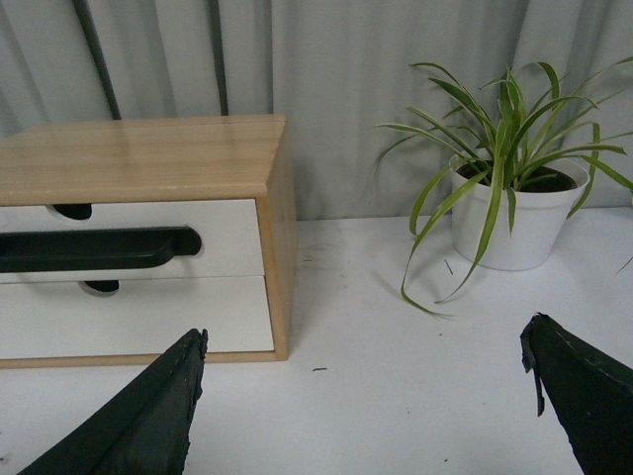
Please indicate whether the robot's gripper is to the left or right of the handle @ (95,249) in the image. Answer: right
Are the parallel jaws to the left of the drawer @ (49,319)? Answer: no
